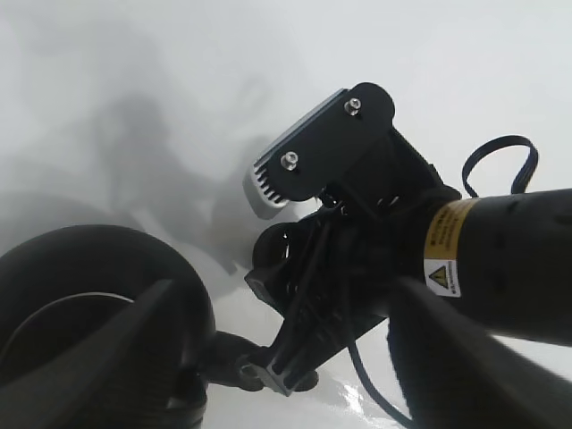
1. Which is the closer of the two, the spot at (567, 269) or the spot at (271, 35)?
the spot at (567, 269)
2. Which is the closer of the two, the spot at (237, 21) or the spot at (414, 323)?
the spot at (414, 323)
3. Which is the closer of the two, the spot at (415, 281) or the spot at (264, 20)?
the spot at (415, 281)
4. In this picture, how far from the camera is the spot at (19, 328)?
19.5 cm
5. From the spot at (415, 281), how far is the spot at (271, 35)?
27.4 cm
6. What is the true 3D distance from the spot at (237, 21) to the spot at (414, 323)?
28.8 cm
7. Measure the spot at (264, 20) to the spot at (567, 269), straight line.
28.2 cm
